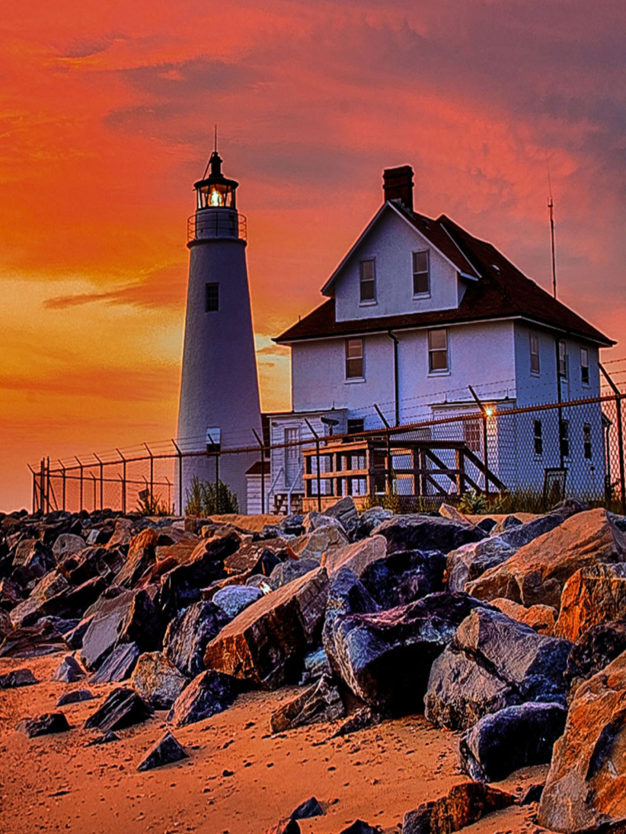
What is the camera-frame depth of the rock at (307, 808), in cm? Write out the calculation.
Edges: (289, 815), (323, 807)
Real size across the line of sight ≈ 16.2 cm
Apparent size = √((323 − 289)² + (815 − 807)²) = 35 px
Focal length ≈ 990 px
Depth = focal length × real size ÷ apparent size = 990 × 16.2 ÷ 35 = 458.2 cm
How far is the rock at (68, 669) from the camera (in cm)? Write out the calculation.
Edges: (51, 677), (85, 677)
Real size across the line of sight ≈ 32.9 cm
Apparent size = 85 − 51 = 34 px
Depth = focal length × real size ÷ apparent size = 990 × 32.9 ÷ 34 = 958.0 cm
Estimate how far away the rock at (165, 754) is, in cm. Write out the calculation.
Edges: (139, 771), (176, 740)
Real size across the line of sight ≈ 30.4 cm
Apparent size = √((176 − 139)² + (771 − 740)²) = 48 px
Depth = focal length × real size ÷ apparent size = 990 × 30.4 ÷ 48 = 627.0 cm
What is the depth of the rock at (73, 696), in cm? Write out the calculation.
Edges: (56, 705), (94, 696)
Real size across the line of sight ≈ 33.2 cm
Apparent size = √((94 − 56)² + (705 − 696)²) = 39 px
Depth = focal length × real size ÷ apparent size = 990 × 33.2 ÷ 39 = 842.8 cm
